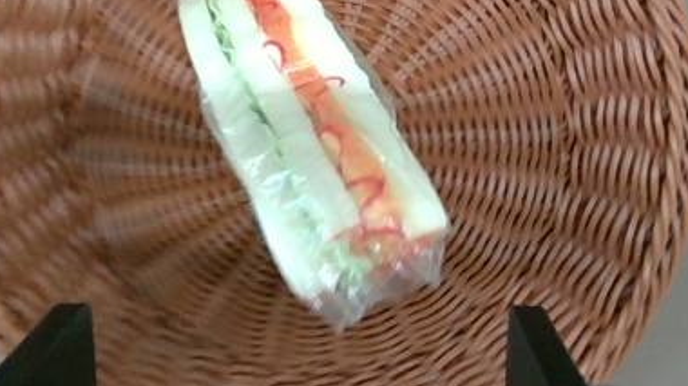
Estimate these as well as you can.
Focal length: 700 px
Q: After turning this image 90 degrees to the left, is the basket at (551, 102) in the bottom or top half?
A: top
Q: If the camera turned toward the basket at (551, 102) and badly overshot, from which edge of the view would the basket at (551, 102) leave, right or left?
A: left
